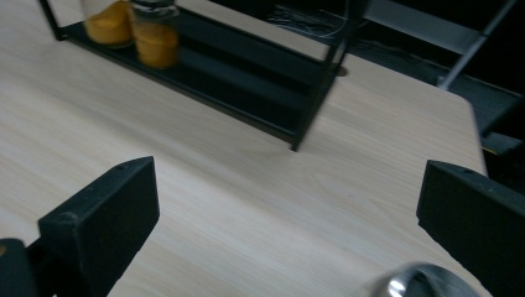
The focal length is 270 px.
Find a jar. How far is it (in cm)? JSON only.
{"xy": [155, 12], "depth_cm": 32.3}
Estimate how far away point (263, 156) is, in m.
0.316
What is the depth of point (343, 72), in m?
0.483
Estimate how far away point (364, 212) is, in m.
0.287
